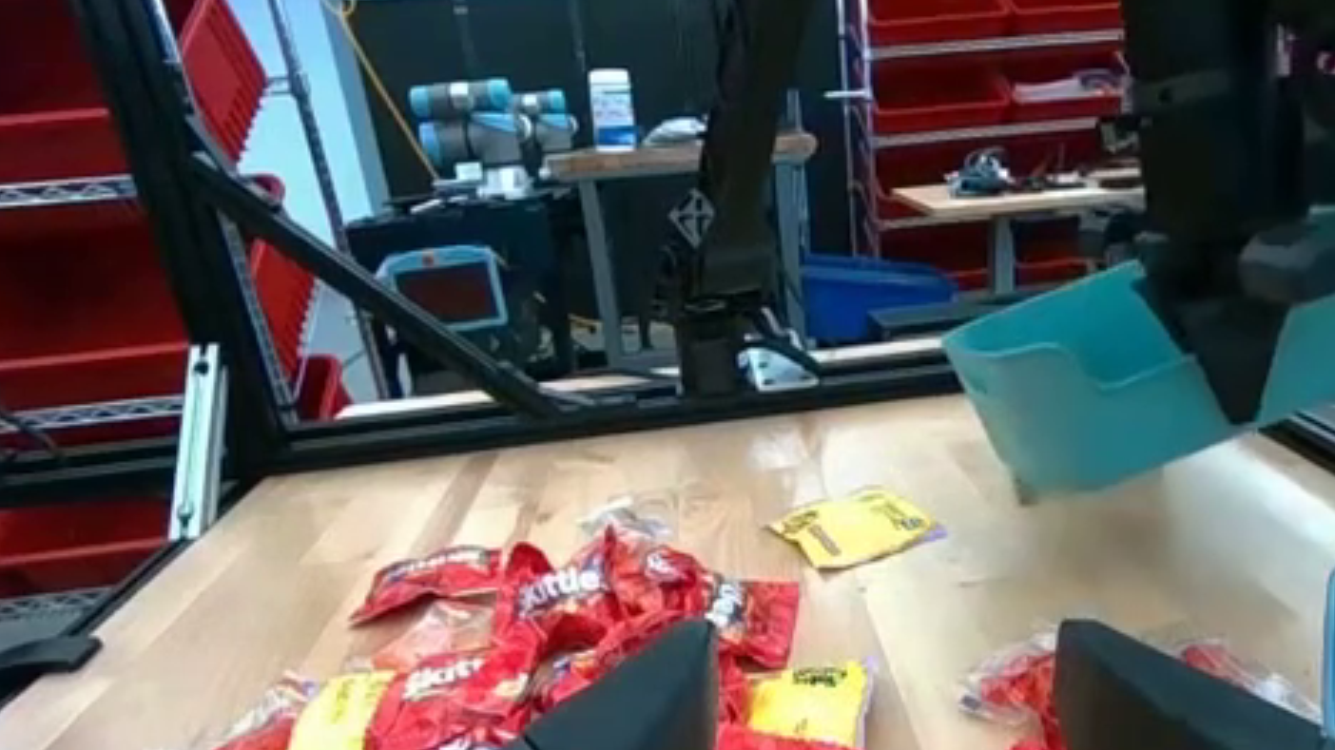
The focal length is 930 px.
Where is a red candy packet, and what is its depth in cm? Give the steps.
Location: (460, 571)
Opposite edges: (369, 593), (497, 565)
Size in the image = √((497 - 369)² + (593 - 565)²) = 131 px
Actual size ≈ 7.0 cm
Depth = focal length × actual size / size in the image = 930 × 7.0 / 131 = 49.7 cm
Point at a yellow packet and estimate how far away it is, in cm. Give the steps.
Location: (865, 526)
Opposite edges: (800, 544), (920, 507)
Size in the image = √((920 - 800)² + (544 - 507)²) = 126 px
Actual size ≈ 7.6 cm
Depth = focal length × actual size / size in the image = 930 × 7.6 / 126 = 56.1 cm
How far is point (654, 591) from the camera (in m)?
0.462
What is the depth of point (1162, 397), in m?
0.412
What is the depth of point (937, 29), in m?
2.826
